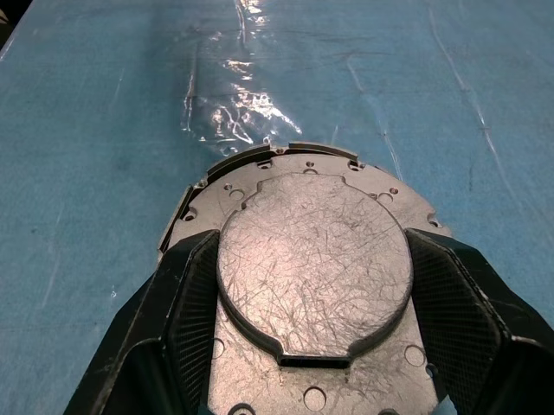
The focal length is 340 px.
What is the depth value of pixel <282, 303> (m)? 0.081
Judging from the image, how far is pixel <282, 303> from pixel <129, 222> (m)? 0.096
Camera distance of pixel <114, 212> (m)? 0.152
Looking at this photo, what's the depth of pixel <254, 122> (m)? 0.188
